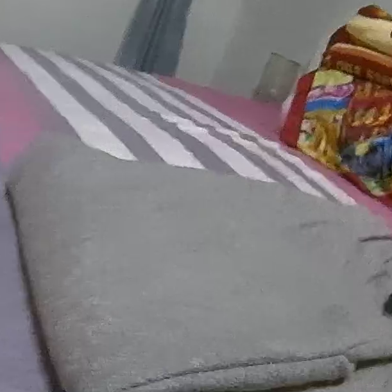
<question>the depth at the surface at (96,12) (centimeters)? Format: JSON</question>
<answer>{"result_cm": 186.1}</answer>
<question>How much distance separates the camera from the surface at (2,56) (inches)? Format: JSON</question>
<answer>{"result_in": 36.8}</answer>
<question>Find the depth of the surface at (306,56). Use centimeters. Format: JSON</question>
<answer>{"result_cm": 181.3}</answer>
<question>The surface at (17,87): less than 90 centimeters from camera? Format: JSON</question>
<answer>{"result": true}</answer>
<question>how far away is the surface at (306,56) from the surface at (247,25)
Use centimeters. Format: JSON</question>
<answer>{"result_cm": 41.3}</answer>
